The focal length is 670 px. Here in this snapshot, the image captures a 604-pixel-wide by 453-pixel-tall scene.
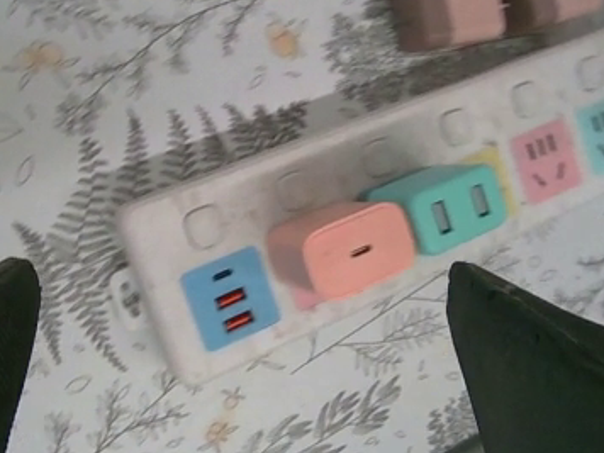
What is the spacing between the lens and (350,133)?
0.948 feet

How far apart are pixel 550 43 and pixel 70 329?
0.286 metres

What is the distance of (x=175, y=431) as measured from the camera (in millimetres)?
295

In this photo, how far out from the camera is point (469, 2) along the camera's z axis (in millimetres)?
313

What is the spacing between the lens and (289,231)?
0.259m

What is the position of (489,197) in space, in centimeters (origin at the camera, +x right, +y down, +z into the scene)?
(7.1, -1.1, 26.1)

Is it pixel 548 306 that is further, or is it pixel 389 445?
pixel 389 445

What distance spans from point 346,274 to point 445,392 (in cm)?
13.6

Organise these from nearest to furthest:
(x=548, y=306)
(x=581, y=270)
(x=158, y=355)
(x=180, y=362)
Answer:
1. (x=548, y=306)
2. (x=180, y=362)
3. (x=158, y=355)
4. (x=581, y=270)

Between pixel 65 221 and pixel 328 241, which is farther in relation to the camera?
pixel 65 221

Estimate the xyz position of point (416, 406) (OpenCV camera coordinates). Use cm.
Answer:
(5.6, 8.9, 34.2)

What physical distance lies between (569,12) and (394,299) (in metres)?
0.166

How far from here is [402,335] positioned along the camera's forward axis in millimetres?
338

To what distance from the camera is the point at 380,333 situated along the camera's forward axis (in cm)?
33.2

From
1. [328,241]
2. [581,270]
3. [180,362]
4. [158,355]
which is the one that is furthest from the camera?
[581,270]

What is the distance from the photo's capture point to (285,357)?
31.3 centimetres

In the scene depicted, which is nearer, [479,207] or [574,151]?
[479,207]

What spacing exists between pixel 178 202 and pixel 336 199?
2.70 inches

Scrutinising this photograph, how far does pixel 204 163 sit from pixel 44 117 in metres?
0.071

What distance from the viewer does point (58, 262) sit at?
272mm

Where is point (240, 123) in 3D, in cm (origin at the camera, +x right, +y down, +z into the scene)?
(-2.8, -4.7, 30.0)

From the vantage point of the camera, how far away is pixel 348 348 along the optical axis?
1.069 feet

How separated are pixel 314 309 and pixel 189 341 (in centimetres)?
5.5
